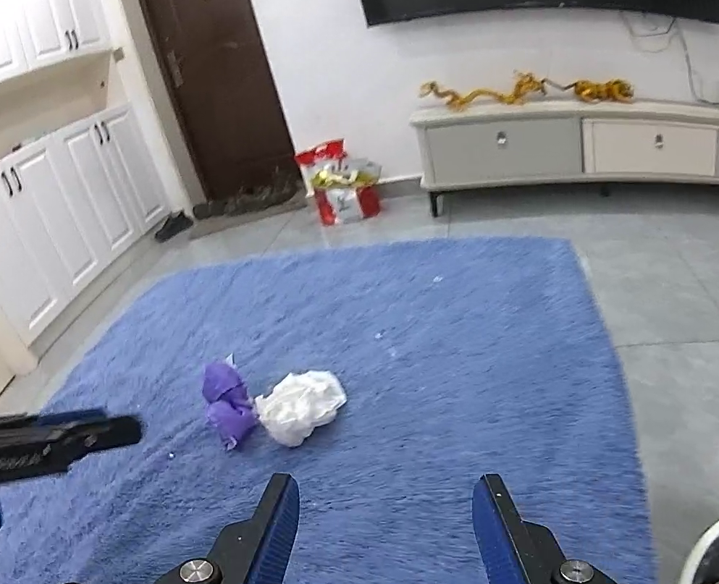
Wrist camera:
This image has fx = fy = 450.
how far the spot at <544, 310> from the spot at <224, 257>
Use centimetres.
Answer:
189.1
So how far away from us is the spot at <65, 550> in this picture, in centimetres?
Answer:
24.4
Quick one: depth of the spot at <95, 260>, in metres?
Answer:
2.177
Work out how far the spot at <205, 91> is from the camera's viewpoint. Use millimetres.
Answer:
2592
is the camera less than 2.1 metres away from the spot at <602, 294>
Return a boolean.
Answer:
true
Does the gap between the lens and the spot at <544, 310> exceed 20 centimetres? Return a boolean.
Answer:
true
